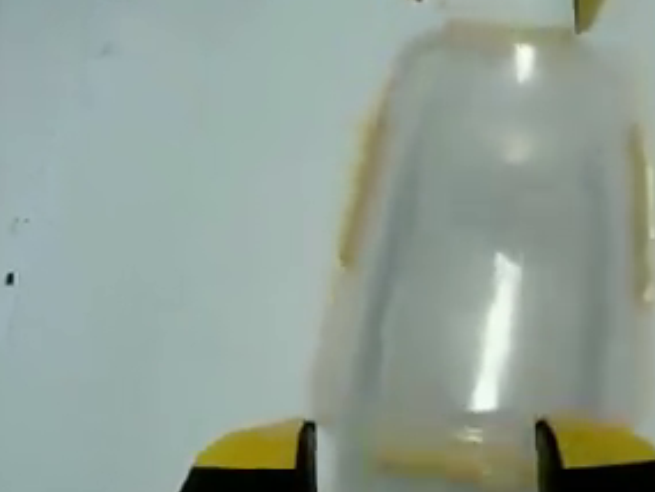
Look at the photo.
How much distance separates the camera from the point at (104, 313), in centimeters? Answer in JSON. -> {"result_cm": 28.1}
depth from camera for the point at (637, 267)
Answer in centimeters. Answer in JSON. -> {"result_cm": 20.7}
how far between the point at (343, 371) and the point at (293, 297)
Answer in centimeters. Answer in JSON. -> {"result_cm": 4.7}
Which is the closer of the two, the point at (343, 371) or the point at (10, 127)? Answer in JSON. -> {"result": "point at (343, 371)"}
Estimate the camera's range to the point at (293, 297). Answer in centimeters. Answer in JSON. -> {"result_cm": 25.2}
